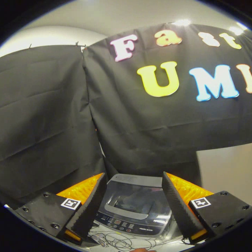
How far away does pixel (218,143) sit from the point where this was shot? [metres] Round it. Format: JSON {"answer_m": 0.45}
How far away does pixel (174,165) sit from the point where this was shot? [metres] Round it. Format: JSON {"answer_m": 0.60}
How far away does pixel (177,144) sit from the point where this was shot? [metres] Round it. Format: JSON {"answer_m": 0.57}
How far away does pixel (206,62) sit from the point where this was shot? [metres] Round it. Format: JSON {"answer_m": 0.37}
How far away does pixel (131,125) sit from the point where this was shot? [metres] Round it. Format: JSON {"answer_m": 0.67}
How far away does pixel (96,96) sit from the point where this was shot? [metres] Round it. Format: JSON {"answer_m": 0.71}
